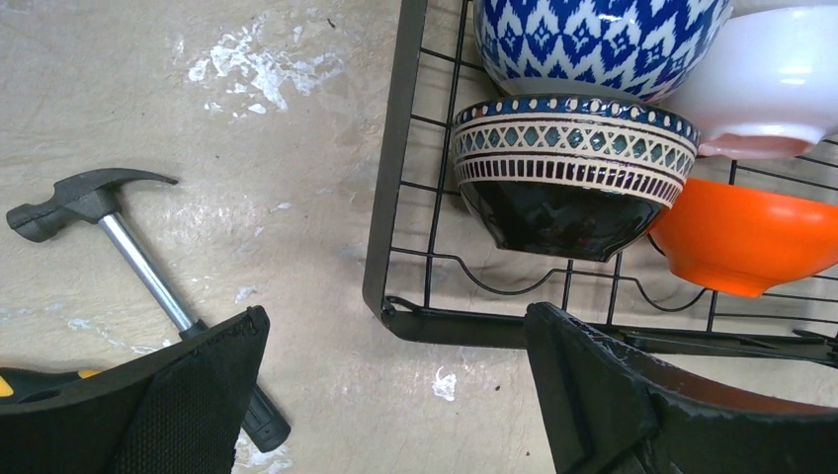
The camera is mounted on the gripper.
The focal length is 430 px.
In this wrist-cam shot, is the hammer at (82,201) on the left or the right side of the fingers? left
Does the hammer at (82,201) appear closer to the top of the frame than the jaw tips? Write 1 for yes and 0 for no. 1
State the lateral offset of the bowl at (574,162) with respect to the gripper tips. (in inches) right 2.5 inches
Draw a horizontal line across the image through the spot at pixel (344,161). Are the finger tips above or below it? below
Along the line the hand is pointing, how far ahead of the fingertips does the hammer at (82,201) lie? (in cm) 5.9 centimetres
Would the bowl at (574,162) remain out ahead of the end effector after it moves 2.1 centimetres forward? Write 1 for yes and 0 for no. 1
